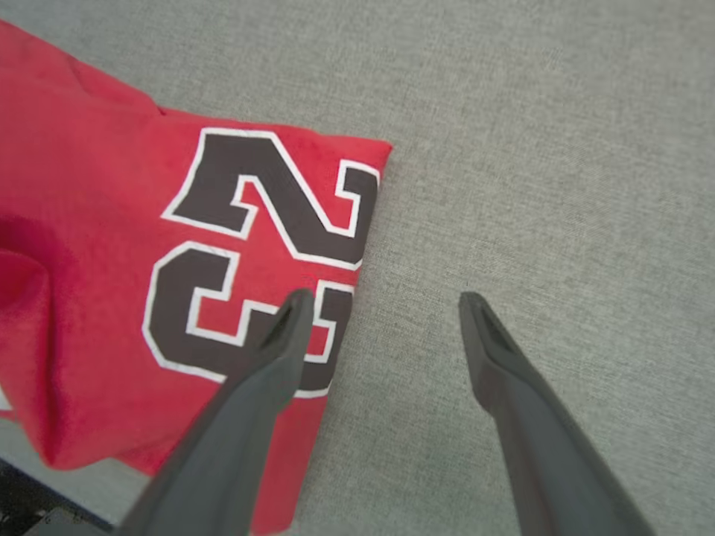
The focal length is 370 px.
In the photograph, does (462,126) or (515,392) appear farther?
(462,126)

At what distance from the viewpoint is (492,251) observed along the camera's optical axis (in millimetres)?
144

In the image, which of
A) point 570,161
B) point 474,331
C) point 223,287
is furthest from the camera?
point 570,161

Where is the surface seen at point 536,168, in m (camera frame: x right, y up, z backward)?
(0.074, 0.041, -0.148)

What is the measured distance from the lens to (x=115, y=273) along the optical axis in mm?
125

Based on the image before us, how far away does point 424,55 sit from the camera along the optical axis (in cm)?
16.4

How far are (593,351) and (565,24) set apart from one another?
146mm

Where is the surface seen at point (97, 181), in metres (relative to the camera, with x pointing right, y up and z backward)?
(-0.090, 0.030, -0.128)

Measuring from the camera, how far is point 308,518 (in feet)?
0.47

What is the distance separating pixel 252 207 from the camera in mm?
130

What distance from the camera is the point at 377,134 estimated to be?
0.16 metres

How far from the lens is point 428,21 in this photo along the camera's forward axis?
0.17m

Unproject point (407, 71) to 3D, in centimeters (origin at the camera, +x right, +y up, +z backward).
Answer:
(2.2, 8.8, -16.3)

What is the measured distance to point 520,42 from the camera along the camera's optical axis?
160mm

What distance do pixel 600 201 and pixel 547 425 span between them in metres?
0.12

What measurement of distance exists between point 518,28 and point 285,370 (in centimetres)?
17.9

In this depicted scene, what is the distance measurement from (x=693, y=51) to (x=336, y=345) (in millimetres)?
203

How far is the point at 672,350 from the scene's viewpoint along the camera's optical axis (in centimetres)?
13.2

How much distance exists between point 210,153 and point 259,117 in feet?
0.14

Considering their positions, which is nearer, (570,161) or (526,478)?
(526,478)

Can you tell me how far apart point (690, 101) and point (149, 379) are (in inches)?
9.47

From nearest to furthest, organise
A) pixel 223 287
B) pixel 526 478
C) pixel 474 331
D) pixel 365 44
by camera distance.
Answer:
1. pixel 526 478
2. pixel 474 331
3. pixel 223 287
4. pixel 365 44
